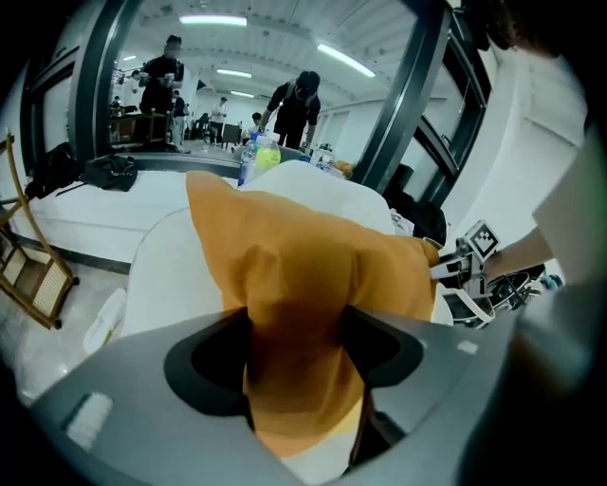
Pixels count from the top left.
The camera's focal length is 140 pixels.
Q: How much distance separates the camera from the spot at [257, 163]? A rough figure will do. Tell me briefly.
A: About 343 mm.
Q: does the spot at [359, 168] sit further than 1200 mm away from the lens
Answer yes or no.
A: No.
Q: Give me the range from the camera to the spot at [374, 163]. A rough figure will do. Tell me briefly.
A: Maybe 747 mm.
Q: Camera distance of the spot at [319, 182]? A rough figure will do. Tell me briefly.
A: That's 292 mm.
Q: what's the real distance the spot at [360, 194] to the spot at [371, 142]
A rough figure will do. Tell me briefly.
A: Around 709 mm.
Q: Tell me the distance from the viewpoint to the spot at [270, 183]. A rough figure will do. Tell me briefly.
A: Approximately 245 mm.
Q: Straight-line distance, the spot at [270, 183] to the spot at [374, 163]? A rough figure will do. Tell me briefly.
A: Approximately 798 mm.
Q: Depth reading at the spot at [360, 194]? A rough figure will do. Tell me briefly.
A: It's about 355 mm away.
